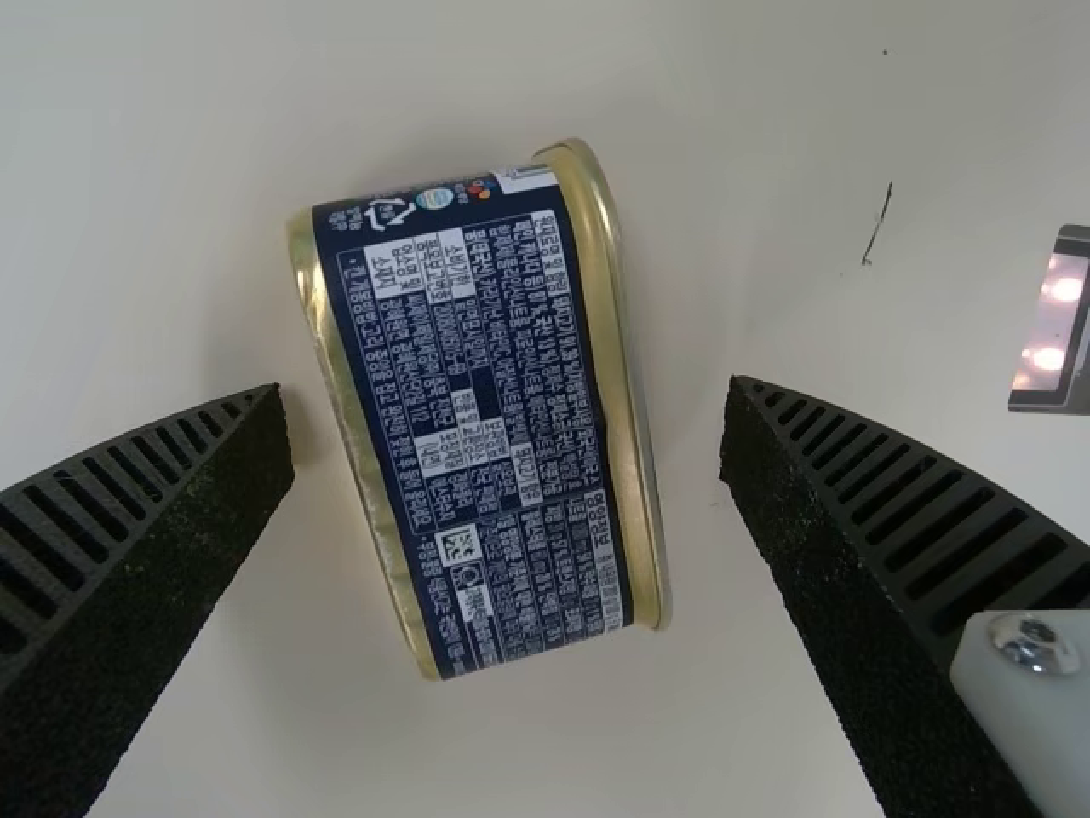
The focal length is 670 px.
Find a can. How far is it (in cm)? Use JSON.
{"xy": [464, 305], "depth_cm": 10.6}
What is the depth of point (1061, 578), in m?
0.070
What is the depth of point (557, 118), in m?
0.156
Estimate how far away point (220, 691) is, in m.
0.174
